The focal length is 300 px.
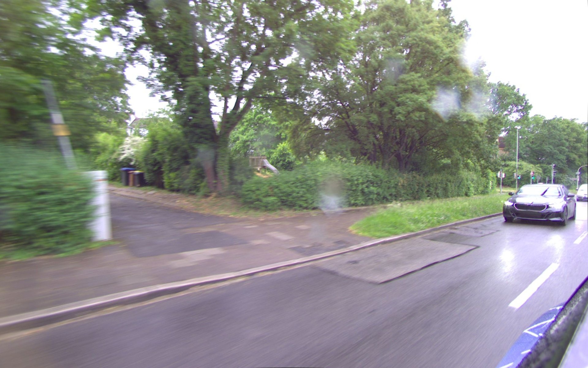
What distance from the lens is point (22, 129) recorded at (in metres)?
8.11

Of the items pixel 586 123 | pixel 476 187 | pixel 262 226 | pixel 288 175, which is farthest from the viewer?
pixel 586 123

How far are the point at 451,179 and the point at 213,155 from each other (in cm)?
1805

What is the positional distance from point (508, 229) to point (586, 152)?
8752cm

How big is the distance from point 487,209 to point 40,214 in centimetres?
1552

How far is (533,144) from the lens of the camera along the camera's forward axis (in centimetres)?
7164

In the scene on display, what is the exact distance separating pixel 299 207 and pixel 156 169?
10013 mm

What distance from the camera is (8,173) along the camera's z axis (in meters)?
5.00

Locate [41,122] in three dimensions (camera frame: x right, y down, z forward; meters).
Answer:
(-6.46, -1.44, 7.91)

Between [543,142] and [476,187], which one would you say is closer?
[476,187]

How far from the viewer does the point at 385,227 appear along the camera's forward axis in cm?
834

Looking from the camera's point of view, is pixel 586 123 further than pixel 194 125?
Yes

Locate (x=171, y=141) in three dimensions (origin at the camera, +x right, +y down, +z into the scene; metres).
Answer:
(-6.42, -2.01, 16.40)

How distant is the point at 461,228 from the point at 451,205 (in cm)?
293

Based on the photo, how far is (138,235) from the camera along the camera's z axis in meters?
6.95

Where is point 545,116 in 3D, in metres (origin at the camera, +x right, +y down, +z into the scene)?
(66.16, -16.04, 78.66)

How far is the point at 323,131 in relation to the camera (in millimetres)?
17998

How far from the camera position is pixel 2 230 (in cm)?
506

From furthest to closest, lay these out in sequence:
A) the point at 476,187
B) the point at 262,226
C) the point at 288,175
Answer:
the point at 476,187
the point at 288,175
the point at 262,226

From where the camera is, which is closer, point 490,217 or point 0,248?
point 0,248

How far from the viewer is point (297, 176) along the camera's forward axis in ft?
37.7

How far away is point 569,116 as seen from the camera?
237ft

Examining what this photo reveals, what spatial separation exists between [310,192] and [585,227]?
30.1ft
